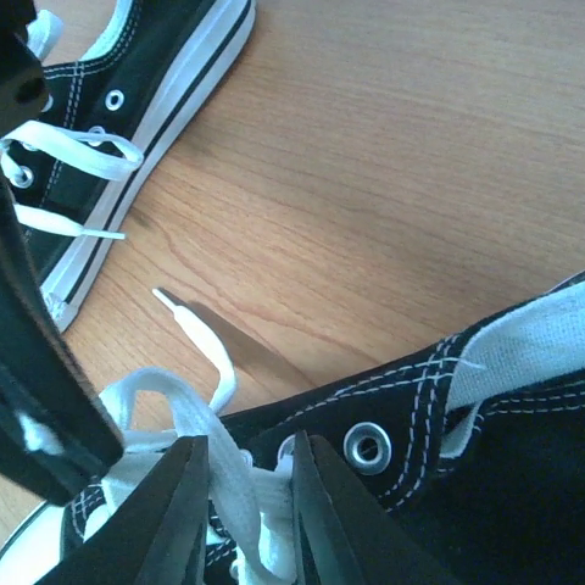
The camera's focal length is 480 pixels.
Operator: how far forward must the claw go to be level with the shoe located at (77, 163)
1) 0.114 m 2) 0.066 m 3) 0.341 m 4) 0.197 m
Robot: 1
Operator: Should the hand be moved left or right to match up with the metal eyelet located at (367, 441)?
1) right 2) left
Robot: 1
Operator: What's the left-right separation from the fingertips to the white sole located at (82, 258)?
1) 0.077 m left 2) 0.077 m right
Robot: 1
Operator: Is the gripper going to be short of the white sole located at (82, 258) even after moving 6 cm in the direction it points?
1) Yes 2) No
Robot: 1
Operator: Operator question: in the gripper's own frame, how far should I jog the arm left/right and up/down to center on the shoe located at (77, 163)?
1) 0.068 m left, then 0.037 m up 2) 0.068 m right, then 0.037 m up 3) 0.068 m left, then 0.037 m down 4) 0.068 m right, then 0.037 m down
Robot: 1
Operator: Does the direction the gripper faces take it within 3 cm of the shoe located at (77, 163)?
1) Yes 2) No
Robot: 2
